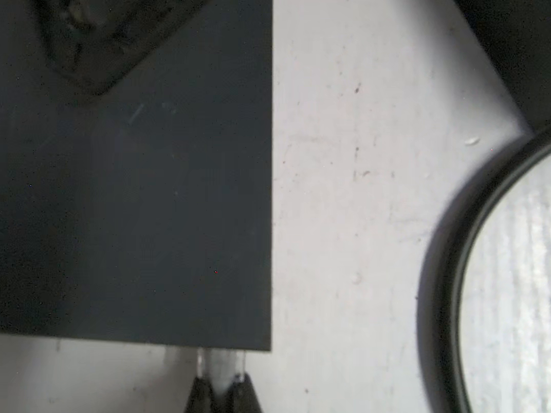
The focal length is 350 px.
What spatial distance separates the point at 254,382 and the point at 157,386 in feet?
0.094

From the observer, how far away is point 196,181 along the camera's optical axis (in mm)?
87

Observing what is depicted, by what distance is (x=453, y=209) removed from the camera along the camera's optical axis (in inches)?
4.28

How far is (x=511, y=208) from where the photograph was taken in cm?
11.0

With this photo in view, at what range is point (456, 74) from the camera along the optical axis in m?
0.114

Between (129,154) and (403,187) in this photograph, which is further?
(403,187)

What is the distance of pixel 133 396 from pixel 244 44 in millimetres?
99

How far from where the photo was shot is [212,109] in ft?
0.294

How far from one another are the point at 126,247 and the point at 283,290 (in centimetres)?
4.6

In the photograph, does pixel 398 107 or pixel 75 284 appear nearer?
pixel 75 284

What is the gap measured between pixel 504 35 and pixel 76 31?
0.113 meters

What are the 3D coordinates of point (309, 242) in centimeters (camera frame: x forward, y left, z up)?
(10.6, -0.9, -1.0)

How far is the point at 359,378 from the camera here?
0.334ft

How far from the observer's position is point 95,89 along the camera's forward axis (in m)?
0.079

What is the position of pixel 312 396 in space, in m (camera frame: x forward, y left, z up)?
(0.101, -0.009, -0.049)

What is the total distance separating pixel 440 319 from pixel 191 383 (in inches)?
2.77

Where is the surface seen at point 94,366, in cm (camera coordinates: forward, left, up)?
(9.9, 5.5, -4.5)

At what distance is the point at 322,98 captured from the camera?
11.2 centimetres

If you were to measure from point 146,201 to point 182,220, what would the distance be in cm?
1.1

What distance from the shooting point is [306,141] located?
0.110 meters

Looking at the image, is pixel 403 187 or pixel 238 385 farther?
pixel 403 187
